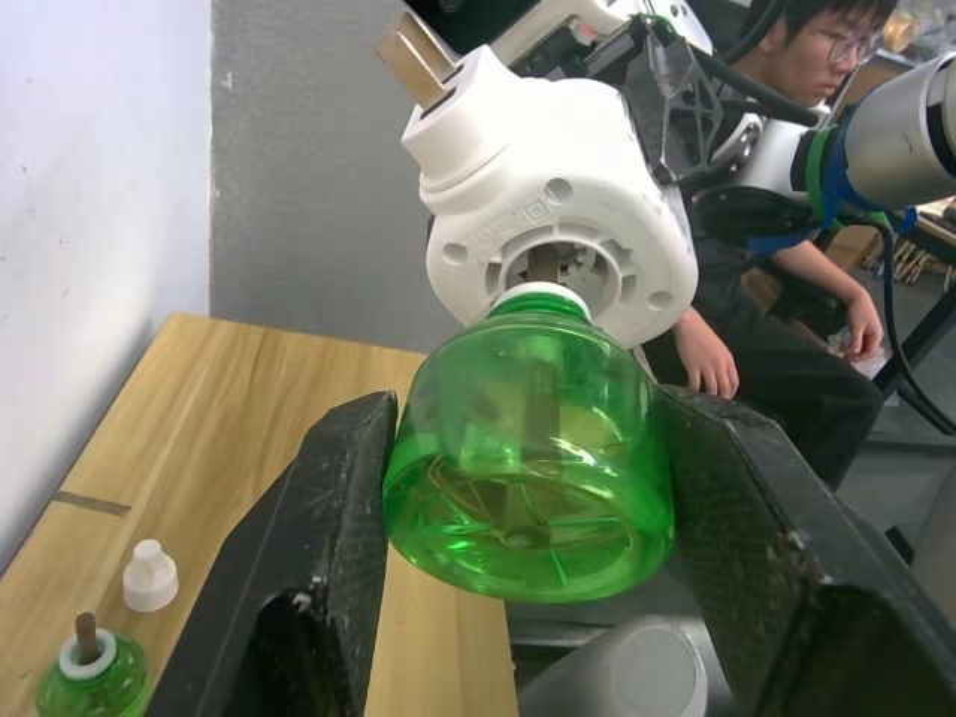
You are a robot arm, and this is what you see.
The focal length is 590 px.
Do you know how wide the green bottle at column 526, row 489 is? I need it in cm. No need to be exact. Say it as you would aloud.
four centimetres
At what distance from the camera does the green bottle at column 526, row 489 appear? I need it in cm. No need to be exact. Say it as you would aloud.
eight centimetres
